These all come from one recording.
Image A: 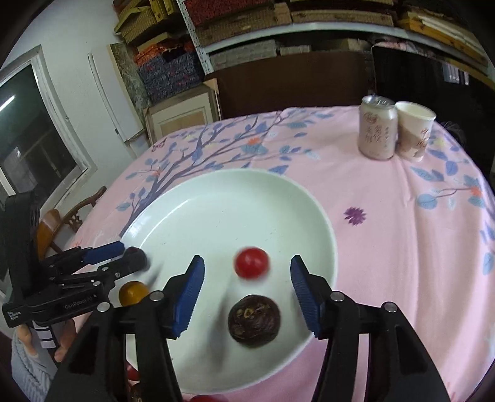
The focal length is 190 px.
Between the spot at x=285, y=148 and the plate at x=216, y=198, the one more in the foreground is the plate at x=216, y=198.
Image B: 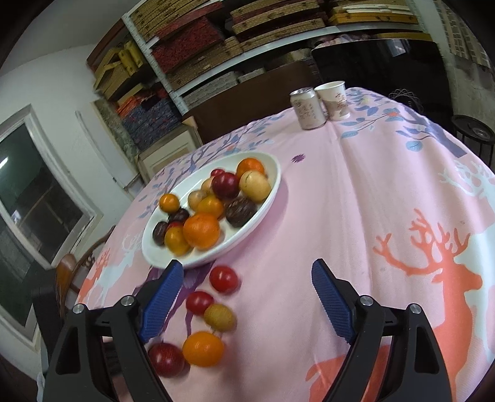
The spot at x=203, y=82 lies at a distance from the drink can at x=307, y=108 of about 106 cm.
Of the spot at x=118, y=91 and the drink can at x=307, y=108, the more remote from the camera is the spot at x=118, y=91.
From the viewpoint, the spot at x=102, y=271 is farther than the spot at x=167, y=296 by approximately 26 cm.
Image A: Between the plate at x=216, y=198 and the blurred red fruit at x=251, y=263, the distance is 13 cm.
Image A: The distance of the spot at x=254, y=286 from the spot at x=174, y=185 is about 25 cm.
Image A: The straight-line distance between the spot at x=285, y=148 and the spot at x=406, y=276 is 27 cm.
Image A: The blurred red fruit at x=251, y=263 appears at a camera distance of 15 cm.
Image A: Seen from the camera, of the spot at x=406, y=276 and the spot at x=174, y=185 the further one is the spot at x=174, y=185.
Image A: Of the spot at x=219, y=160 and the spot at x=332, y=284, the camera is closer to the spot at x=332, y=284.
